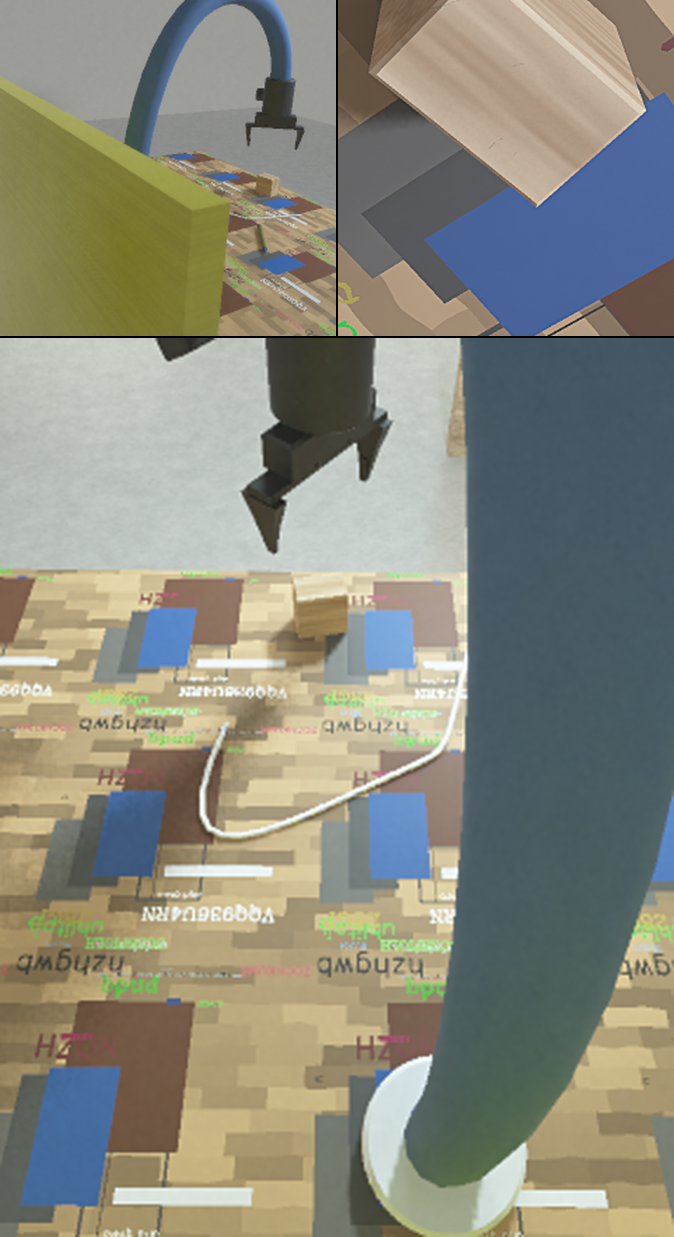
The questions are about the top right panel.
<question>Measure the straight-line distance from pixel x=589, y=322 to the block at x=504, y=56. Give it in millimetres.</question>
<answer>110 millimetres</answer>
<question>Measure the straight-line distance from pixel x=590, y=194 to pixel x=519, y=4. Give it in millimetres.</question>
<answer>83 millimetres</answer>
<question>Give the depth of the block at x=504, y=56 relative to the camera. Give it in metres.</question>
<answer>0.180 metres</answer>
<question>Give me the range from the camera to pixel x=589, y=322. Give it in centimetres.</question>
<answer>26.9 centimetres</answer>
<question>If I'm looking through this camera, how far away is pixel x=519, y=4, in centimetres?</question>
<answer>17.6 centimetres</answer>
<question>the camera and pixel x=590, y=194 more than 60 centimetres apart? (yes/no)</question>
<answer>No</answer>
